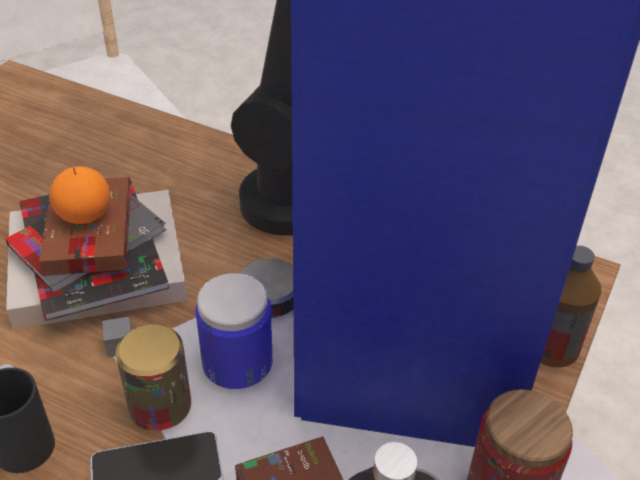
### What's the depth of pixel (517, 419) in this frame?
roughly 81.5 centimetres

### What's the range from the camera to the block at (115, 333)?
roughly 104.1 centimetres

### Is the box at (90, 238) nearer to the camera than pixel (294, 153), or the other way round?
pixel (294, 153)

